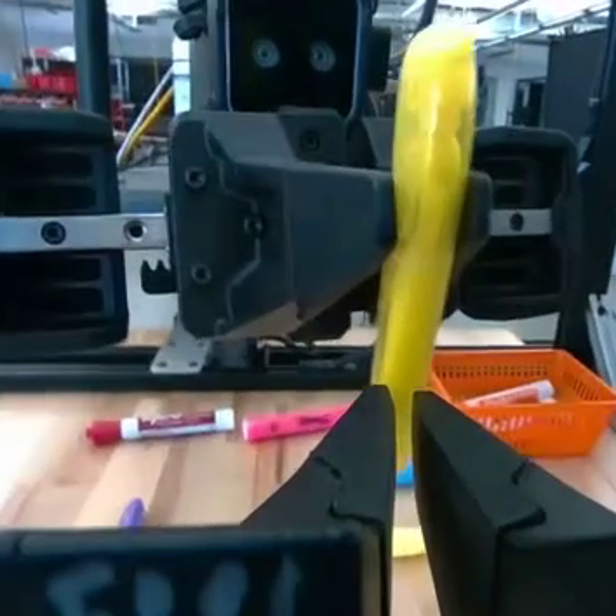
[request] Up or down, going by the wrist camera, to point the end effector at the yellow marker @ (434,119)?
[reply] up
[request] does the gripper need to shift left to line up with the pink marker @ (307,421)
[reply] yes
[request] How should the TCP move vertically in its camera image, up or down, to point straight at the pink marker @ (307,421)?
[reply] down
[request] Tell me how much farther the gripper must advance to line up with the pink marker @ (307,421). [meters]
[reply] 0.326
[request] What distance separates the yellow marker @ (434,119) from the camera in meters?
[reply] 0.083
